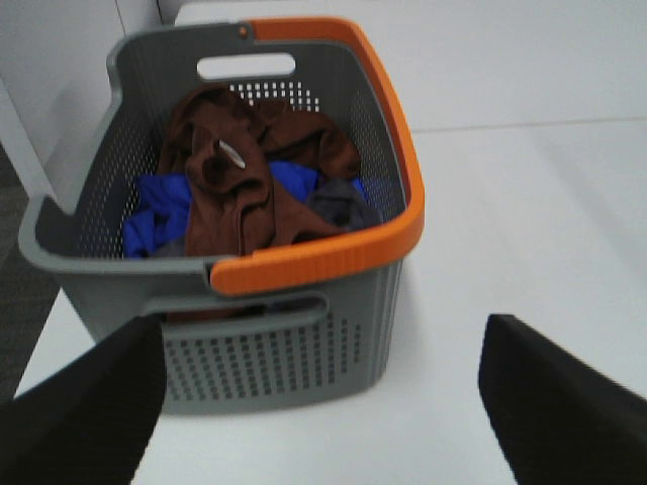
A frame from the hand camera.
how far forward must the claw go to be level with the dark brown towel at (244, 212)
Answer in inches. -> About 12.3 in
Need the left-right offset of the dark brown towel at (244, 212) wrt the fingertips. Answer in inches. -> Left 2.5 in
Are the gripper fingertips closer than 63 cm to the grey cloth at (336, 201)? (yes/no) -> Yes
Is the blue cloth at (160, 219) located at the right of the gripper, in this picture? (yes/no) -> No
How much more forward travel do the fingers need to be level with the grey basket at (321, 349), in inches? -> About 8.4 in
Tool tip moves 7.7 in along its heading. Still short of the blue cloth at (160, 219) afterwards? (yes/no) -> Yes
